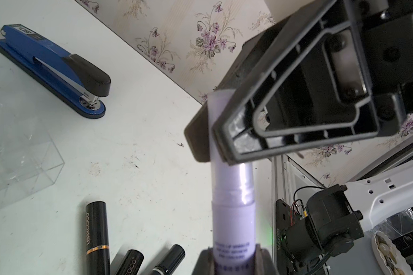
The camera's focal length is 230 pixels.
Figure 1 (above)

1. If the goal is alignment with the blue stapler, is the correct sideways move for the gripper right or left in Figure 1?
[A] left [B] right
[A] left
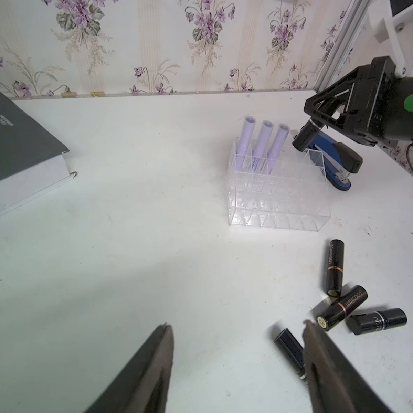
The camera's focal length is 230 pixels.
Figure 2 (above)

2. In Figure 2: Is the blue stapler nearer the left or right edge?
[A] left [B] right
[B] right
